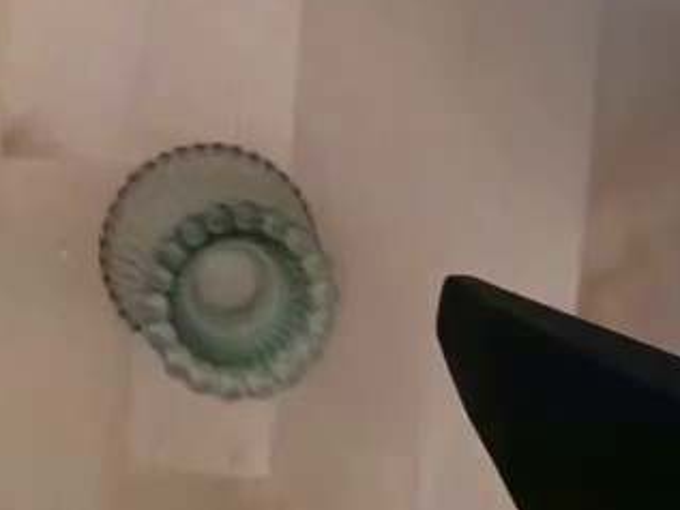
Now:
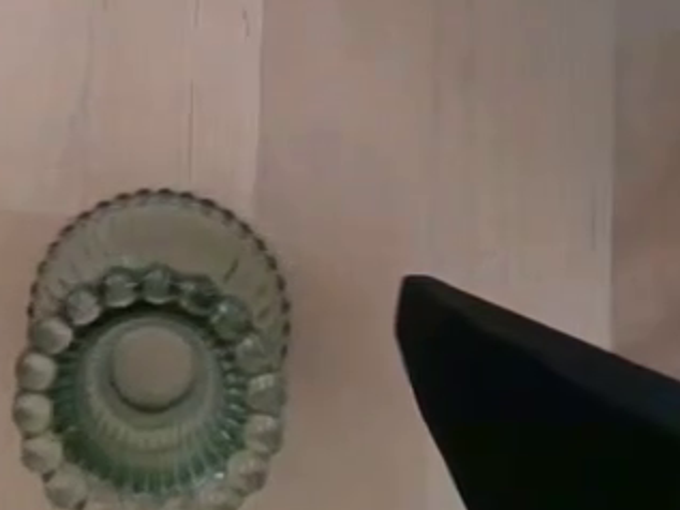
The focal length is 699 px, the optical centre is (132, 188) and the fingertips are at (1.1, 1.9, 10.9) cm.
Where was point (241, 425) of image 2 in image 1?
[297, 323]
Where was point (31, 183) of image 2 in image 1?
[100, 136]
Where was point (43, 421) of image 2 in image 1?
[164, 312]
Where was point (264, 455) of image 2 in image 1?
[315, 349]
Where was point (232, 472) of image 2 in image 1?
[295, 354]
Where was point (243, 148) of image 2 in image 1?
[282, 111]
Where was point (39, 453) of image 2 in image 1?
[161, 334]
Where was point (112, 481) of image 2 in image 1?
[200, 362]
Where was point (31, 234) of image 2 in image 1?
[103, 180]
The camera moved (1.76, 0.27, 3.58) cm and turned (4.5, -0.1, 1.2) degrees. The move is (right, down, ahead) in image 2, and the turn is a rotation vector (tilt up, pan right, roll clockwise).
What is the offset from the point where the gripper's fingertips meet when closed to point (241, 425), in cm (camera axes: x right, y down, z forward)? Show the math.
Same point in image 1: (297, 323)
Lens distortion: small
With the camera's turn undone = (297, 323) rotated by (-4.5, 0.1, -1.2) degrees = (305, 377)
Shift in x = 305 - 241 = 64 px
Pixels from centre = 305 - 132 = 173 px
Depth = (focal length * move right - pixels from centre * move ahead) / shift = (699 * 1.76 - 173 * 3.58) / 64 = (1230.24 - 619.34) / 64 = 610.9 / 64 = 9.5 cm
Right of the camera = (x - centre x) * depth / focal length = (241 - 132) * 9.5 / 699 = 1.5 cm
Down from the camera = (y - centre y) * depth / focal length = (425 - 188) * 9.5 / 699 = 3.2 cm
Offset = (right, down, depth) - fingertips = (1.5, 3.2, 9.5) - (1.1, 1.9, 10.9) = (0.4, 1.3, -1.4) cm
Between the fingers? yes
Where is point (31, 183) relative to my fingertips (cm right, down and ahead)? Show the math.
Same point in image 1: (100, 136)
Lens distortion: small
With the camera's turn undone = (100, 136) rotated by (-4.5, 0.1, -1.2) degrees = (101, 192)
Shift in x = 101 - 31 = 70 px
Pixels from centre = 101 - 132 = -31 px
Depth = (focal length * move right - pixels from centre * move ahead) / shift = (699 * 1.76 - (-31) * 3.58) / 70 = (1230.24 - (-110.98)) / 70 = 1341.22 / 70 = 19.2 cm
Right of the camera = (x - centre x) * depth / focal length = (31 - 132) * 19.2 / 699 = -2.8 cm
Down from the camera = (y - centre y) * depth / focal length = (183 - 188) * 19.2 / 699 = -0.1 cm
Offset = (right, down, depth) - fingertips = (-2.8, -0.1, 19.2) - (1.1, 1.9, 10.9) = (-3.9, -2.0, 8.3) cm
Between the fingers? no
